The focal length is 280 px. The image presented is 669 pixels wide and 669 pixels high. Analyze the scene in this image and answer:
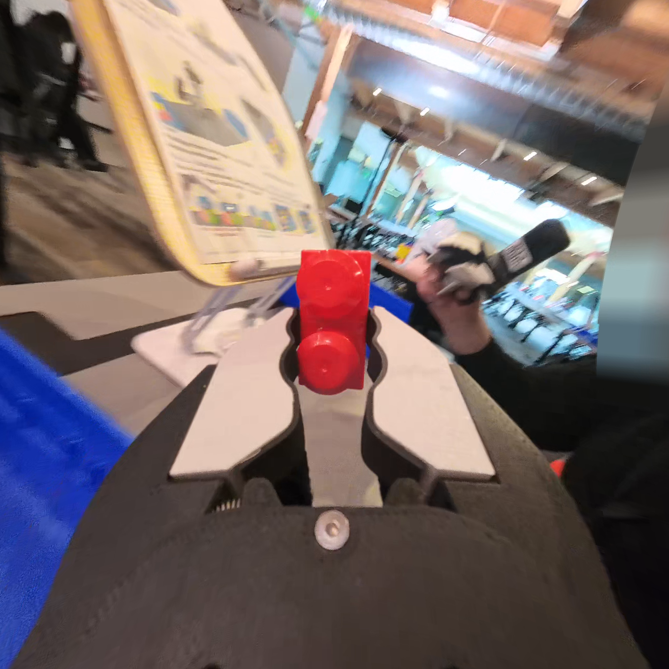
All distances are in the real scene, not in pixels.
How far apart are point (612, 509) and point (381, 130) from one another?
426.0cm

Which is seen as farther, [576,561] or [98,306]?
[98,306]

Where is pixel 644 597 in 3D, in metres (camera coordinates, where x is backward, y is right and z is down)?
(-0.259, 0.287, 0.243)

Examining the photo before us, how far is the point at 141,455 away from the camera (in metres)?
0.07

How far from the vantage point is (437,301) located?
425 mm

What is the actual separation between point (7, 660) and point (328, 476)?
0.24 m

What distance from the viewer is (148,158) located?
0.21m

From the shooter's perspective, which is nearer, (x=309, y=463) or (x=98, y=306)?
(x=309, y=463)

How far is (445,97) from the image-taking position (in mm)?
3621

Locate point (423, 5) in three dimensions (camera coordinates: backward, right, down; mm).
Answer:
(-3214, 1019, -3772)

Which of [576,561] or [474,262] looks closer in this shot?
[576,561]

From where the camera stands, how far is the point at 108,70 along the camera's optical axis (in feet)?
0.65

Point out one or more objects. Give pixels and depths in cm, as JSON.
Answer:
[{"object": "white stand", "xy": [174, 347], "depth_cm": 38.2}, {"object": "red block", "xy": [331, 318], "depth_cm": 11.5}]

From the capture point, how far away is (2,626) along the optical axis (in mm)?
152

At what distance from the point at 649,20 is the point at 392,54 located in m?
2.50

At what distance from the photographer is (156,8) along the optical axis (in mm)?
252

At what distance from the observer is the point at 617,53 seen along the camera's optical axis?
2.73m

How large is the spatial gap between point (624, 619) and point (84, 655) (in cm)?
43.8
